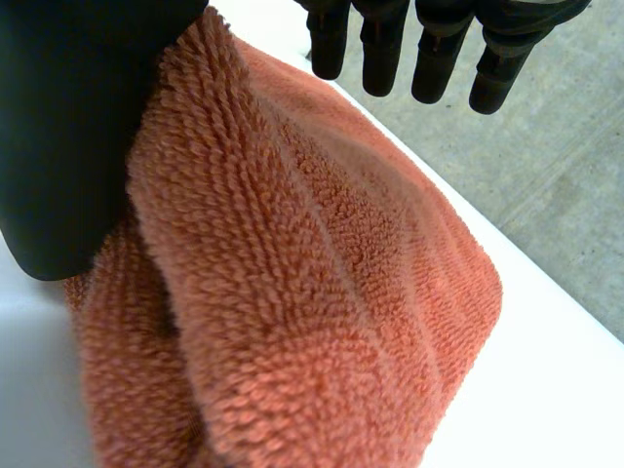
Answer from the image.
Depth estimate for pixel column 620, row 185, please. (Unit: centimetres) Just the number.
52.7
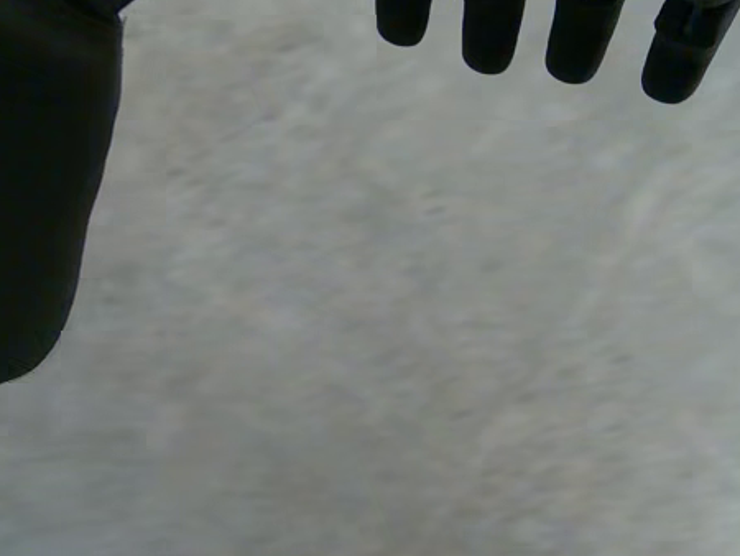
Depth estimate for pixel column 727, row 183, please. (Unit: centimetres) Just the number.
88.3
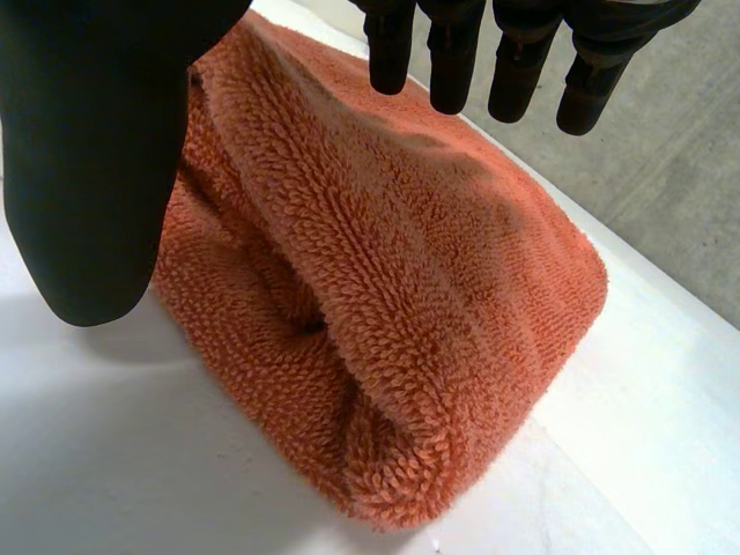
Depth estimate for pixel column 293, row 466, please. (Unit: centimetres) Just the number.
12.5
